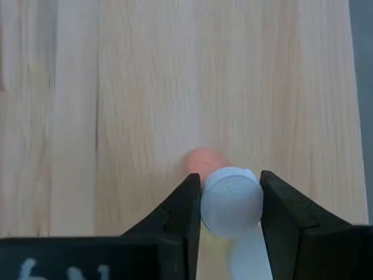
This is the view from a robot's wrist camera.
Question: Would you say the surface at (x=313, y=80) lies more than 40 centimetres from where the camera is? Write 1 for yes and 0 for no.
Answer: 0

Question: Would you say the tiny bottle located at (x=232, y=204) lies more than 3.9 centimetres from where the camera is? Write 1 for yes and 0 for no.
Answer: 1

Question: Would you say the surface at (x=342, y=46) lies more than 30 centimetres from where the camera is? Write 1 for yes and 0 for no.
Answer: 0

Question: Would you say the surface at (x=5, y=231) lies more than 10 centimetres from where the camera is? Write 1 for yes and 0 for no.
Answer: 1

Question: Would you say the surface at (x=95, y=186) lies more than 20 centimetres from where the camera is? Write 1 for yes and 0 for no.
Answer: 1

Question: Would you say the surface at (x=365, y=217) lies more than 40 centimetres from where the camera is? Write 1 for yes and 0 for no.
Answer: 0

